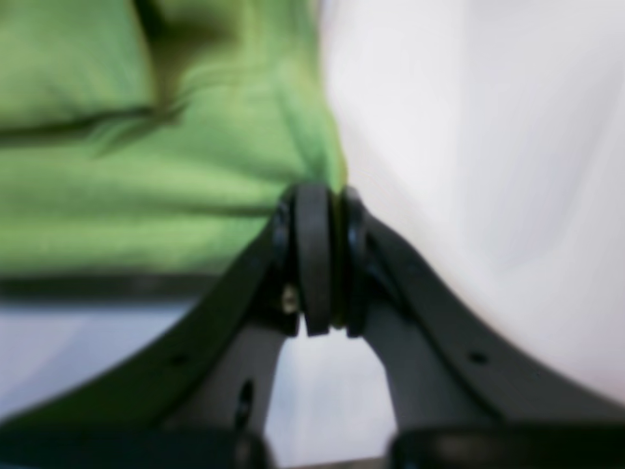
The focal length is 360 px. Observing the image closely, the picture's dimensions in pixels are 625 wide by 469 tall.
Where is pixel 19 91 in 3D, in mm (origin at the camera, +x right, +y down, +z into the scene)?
(-98, -48, 124)

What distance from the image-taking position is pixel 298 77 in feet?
0.454

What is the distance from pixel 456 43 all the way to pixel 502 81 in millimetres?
28

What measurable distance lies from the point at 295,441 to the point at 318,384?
0.099ft

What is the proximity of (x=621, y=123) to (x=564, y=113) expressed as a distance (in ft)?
0.113

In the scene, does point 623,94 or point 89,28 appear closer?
point 89,28

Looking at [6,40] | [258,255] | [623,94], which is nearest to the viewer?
[258,255]

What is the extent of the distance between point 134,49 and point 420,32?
11.6cm

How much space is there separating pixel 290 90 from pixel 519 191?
0.398 ft

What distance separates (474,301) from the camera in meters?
0.177

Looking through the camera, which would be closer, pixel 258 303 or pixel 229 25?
pixel 258 303

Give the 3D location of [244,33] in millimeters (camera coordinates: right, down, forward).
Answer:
(-25, -74, 134)

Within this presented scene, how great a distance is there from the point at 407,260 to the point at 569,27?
0.166m

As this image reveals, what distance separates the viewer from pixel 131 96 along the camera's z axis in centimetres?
13.1

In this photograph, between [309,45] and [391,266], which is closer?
[391,266]

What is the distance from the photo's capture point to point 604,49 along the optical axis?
0.545 feet

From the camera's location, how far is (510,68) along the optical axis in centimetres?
16.2

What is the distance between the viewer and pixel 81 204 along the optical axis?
134mm

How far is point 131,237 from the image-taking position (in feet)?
0.460

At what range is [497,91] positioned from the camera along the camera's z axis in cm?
16.3

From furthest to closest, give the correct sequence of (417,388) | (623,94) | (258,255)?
(623,94) → (258,255) → (417,388)

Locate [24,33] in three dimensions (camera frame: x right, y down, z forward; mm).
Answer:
(-95, -66, 122)

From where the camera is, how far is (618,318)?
18.8 centimetres
